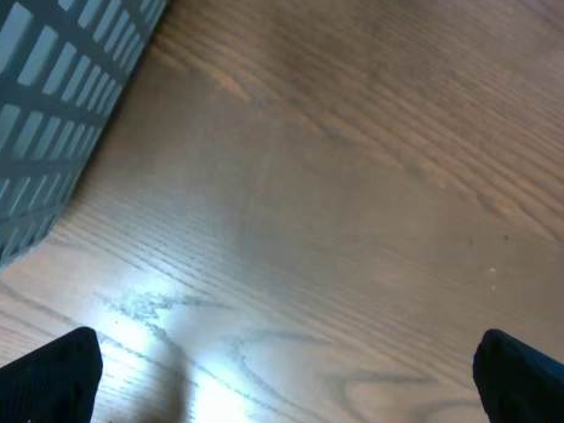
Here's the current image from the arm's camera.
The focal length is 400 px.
depth reading for pixel (239, 15) - 35 centimetres.
pixel (439, 104) depth from viewpoint - 38 centimetres.
pixel (363, 19) distance from lens - 36 centimetres.
camera depth of pixel (275, 316) - 38 centimetres.
